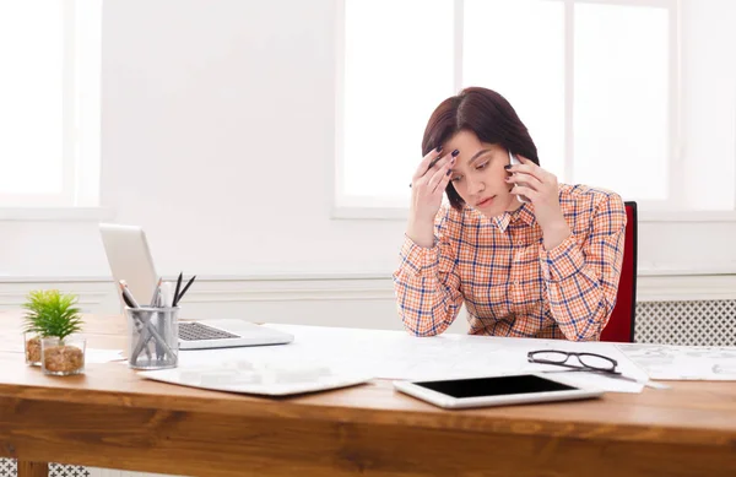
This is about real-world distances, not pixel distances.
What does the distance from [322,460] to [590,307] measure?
0.88 metres

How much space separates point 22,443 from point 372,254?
5.99ft

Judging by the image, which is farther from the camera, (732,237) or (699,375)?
(732,237)

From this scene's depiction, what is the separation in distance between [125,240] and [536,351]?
2.61 feet

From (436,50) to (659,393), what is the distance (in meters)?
2.21

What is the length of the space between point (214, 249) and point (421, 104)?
0.98m

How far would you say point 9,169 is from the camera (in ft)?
9.04

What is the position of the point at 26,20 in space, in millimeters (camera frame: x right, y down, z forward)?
(-1182, -755, 2775)

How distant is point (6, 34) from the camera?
109 inches

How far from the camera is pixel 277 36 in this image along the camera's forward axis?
2699 millimetres

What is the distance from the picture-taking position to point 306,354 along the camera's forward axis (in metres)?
1.36

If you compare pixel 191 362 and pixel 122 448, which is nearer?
pixel 122 448

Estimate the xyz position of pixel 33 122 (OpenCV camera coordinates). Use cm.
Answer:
(-116, -40, 277)

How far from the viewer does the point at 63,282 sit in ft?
8.25

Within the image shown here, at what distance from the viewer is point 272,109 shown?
8.87 feet

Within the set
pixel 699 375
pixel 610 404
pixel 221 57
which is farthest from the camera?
pixel 221 57

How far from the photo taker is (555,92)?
10.4 feet

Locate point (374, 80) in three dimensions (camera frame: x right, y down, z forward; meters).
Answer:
(0.03, -0.60, 3.02)

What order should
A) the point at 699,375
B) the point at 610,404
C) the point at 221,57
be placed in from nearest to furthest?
the point at 610,404, the point at 699,375, the point at 221,57

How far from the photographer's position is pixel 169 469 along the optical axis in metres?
1.01

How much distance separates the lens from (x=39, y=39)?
2777mm

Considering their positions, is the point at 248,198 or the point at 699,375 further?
the point at 248,198

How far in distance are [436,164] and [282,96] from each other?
111 cm
